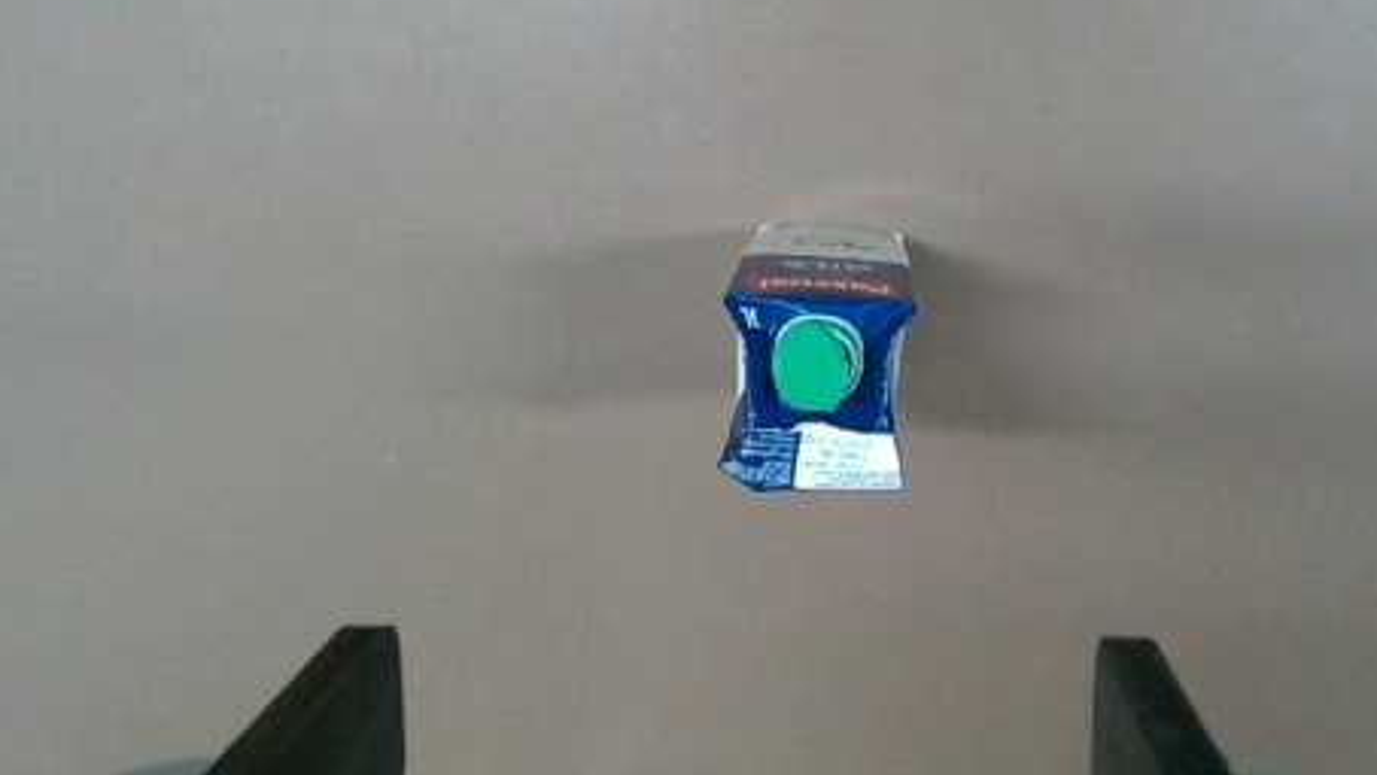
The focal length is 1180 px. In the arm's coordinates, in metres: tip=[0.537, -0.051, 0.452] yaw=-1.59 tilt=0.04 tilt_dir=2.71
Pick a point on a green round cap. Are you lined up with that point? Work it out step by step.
Green round cap: at (819, 351)
Going straight down, the gripper lands at: (806, 344)
Error right in the image ≈ 0.005 m
Error up in the image ≈ -0.002 m
Image right, in the arm's axes = (cos(yaw), sin(yaw)) = (cos(-1.59), sin(-1.59)) = (-0.019, -1.000)
Image up, in the arm's axes = (-sin(yaw), cos(yaw)) = (1.000, -0.019)
Move = error right × image right + error up × image up = 0.005 × (-0.019, -1.000) + (-0.002) × (1.000, -0.019) = (-0.002, -0.005) m
Target = tip + move = (0.537, -0.051) + (-0.002, -0.005) = (0.535, -0.056) m
Distance to move = √((-0.002)² + (-0.005)²) = 0.005 m
Lined up (within 0.02 m)? 0.005 < 0.02, so yes
